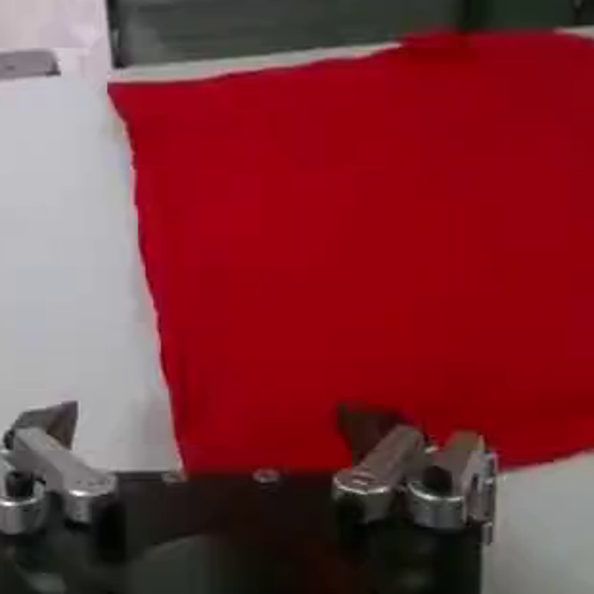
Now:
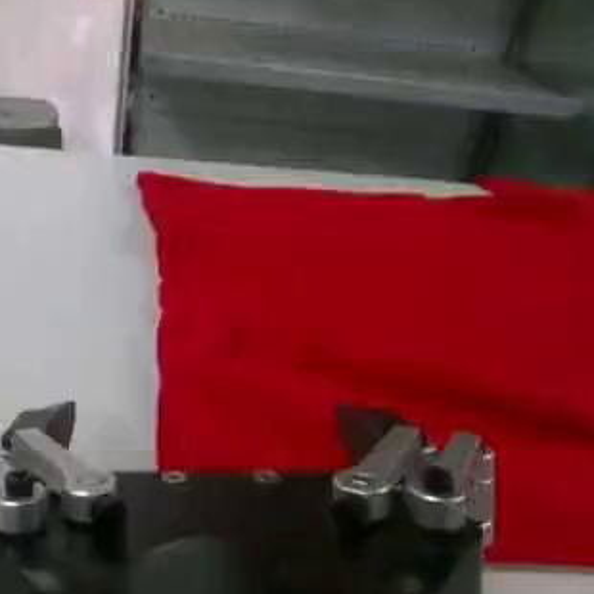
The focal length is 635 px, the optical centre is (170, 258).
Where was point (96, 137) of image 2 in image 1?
[92, 72]
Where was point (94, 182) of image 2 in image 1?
[73, 95]
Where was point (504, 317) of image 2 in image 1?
[393, 135]
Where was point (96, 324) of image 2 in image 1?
[78, 186]
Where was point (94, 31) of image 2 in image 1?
out of view
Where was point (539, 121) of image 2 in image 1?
out of view
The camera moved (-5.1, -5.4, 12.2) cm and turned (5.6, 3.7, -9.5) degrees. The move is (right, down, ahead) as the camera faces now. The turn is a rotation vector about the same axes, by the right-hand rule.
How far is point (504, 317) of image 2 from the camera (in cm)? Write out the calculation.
Same point in image 1: (393, 135)
Lens distortion: small
With the camera's turn undone = (393, 135) rotated by (-5.6, -3.7, 9.5) degrees = (357, 234)
Shift in x = 357 - 504 = -147 px
Pixels from centre = 357 - 170 = 187 px
Depth = (focal length * move right - pixels from centre * move ahead) / shift = (635 * (-5.1) - 187 * 12.2) / (-147) = (-3238.5 - 2281.4) / (-147) = -5519.9 / (-147) = 37.6 cm
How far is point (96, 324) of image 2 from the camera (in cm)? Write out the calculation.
Same point in image 1: (78, 186)
Lens distortion: small
With the camera's turn undone = (78, 186) rotated by (-5.6, -3.7, 9.5) degrees = (45, 230)
Shift in y = 230 - 324 = -94 px
Pixels from centre = 230 - 258 = -28 px
Depth = (focal length * move down - pixels from centre * move ahead) / shift = (635 * (-5.4) - (-28) * 12.2) / (-94) = (-3429 - (-341.6)) / (-94) = -3087.4 / (-94) = 32.8 cm
